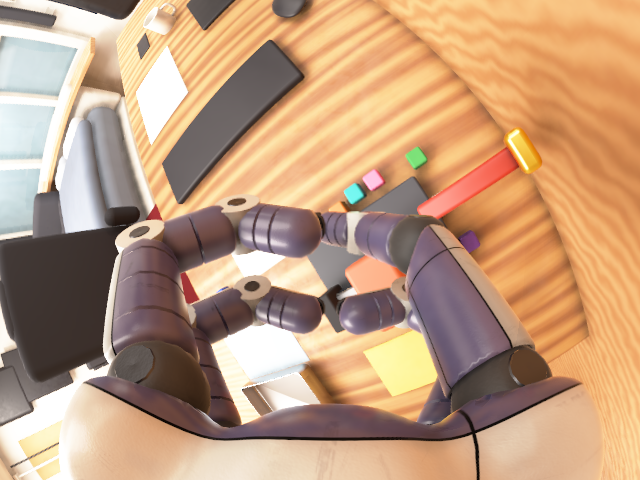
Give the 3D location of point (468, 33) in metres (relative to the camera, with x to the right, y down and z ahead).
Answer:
(0.190, -0.264, 0.222)

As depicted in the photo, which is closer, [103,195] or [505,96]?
[505,96]

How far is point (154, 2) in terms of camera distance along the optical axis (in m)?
0.653

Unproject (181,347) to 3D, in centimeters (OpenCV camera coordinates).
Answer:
(-4.0, 3.1, 6.3)

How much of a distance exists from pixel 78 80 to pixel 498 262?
2598mm

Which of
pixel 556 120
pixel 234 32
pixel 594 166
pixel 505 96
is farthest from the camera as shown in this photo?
pixel 234 32

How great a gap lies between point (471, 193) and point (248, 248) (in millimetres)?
245

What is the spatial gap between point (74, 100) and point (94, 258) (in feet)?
5.700

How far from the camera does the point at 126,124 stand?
1.650m

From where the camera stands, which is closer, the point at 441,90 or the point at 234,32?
the point at 441,90

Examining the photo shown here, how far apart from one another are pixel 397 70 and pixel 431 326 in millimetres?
471

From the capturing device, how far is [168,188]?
655 millimetres

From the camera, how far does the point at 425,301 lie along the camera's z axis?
80 millimetres

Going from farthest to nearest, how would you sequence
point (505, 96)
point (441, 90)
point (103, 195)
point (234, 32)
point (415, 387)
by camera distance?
point (103, 195) → point (234, 32) → point (415, 387) → point (441, 90) → point (505, 96)

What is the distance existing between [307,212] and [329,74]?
440mm

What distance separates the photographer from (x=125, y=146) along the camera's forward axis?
1.670 meters

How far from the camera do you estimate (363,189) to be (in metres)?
0.443

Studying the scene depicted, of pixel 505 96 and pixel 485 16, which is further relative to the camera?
pixel 505 96

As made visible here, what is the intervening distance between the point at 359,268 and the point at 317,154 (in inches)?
9.48

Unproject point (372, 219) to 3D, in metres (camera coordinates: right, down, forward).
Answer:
(0.029, -0.011, 0.144)

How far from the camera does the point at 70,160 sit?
1393mm

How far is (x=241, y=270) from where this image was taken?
0.575 m

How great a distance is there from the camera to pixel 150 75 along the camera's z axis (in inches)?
25.81
